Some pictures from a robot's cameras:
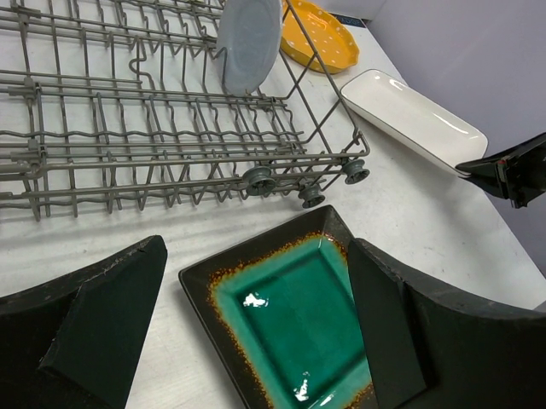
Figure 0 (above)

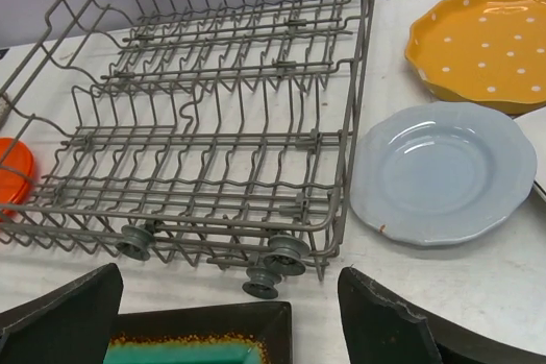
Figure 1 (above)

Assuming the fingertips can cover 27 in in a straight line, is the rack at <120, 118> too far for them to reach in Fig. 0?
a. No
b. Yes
a.

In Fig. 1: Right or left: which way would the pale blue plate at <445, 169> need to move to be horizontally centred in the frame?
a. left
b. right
a.

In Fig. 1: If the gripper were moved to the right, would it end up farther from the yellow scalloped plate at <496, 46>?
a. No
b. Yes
a.

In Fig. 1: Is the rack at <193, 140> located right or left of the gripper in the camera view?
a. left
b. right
a.

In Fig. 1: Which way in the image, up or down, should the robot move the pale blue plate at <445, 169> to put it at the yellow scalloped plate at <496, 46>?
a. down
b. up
b.

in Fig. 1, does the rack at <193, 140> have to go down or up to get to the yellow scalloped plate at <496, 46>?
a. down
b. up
b.

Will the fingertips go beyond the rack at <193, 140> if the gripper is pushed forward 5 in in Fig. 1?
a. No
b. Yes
a.

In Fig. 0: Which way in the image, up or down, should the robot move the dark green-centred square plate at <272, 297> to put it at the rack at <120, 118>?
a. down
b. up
b.

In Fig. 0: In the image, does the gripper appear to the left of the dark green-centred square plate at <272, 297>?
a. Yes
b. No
a.

